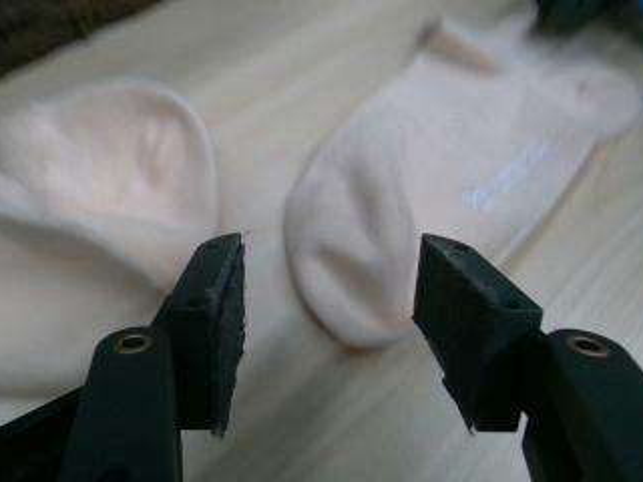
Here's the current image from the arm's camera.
proximity winner the spot at (575, 221) vs the spot at (113, 302)	spot at (113, 302)
the spot at (507, 396) depth estimate (cm)	7
closer: the spot at (37, 254) or the spot at (479, 304)	spot at (479, 304)
